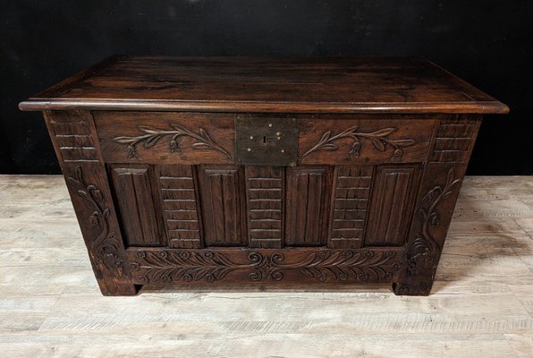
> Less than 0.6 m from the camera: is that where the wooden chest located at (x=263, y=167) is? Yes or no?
no
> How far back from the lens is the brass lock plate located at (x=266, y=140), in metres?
1.362
